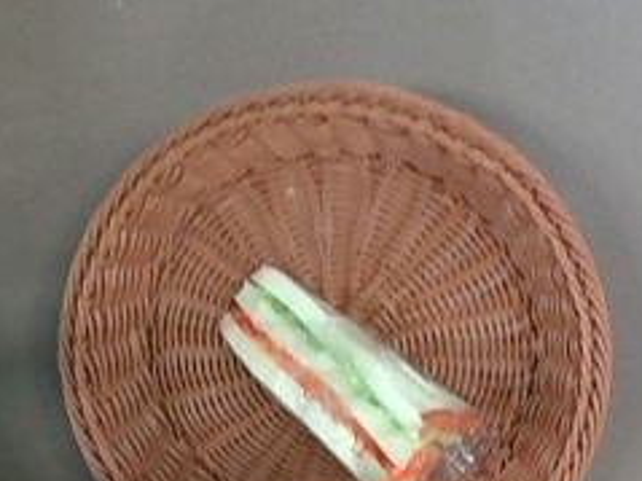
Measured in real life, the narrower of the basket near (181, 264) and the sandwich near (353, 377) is the sandwich.
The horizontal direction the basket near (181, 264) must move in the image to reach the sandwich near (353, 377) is right.
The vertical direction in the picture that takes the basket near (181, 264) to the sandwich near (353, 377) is down.
